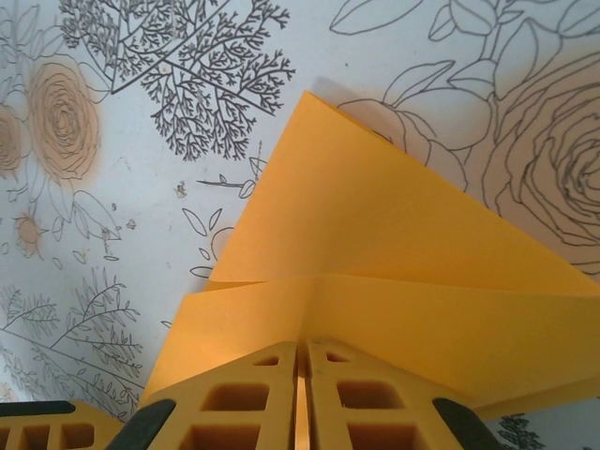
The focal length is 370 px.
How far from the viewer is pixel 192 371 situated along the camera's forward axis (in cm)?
11.4

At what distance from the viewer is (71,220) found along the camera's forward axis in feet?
0.43

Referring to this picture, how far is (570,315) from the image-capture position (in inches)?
2.40

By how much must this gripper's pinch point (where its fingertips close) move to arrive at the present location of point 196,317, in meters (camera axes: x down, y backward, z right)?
(-0.007, -0.015, -0.031)

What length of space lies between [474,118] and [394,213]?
2.2 centimetres

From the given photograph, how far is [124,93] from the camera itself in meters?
0.11

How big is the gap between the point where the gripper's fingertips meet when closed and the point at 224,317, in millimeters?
25

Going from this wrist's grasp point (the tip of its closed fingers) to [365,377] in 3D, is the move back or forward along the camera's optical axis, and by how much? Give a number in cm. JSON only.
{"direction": "back", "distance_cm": 2.1}

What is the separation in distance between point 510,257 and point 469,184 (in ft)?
0.05

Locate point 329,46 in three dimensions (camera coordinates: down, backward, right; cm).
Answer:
(-3.7, -7.6, 0.6)

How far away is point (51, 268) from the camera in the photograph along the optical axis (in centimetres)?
14.6

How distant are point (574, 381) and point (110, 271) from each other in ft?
0.43

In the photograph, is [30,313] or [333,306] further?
[30,313]

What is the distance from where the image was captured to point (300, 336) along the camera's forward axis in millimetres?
91

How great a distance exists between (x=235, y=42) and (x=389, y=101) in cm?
4.0

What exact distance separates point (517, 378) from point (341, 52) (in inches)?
2.84

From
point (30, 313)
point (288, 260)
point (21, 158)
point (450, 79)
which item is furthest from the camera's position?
point (30, 313)

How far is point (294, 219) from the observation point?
3.33 inches

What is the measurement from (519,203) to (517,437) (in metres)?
0.05

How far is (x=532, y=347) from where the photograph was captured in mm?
65

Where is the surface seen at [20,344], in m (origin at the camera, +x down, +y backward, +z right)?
(0.057, -0.173, -0.133)

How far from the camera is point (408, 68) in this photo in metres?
0.07

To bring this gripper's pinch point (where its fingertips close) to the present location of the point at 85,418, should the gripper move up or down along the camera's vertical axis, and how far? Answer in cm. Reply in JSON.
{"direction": "down", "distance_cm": 3.5}

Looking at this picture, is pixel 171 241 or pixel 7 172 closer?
pixel 171 241

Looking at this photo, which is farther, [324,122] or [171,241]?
[171,241]

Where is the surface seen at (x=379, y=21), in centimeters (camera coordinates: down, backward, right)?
(-3.9, -7.1, 1.5)

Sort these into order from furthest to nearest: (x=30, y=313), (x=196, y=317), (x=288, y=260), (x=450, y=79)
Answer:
(x=30, y=313)
(x=196, y=317)
(x=288, y=260)
(x=450, y=79)
